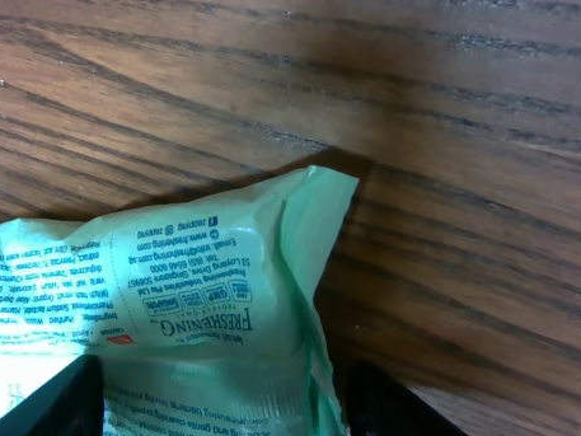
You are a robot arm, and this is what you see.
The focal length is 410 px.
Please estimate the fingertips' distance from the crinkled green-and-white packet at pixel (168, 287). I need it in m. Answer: 0.028 meters
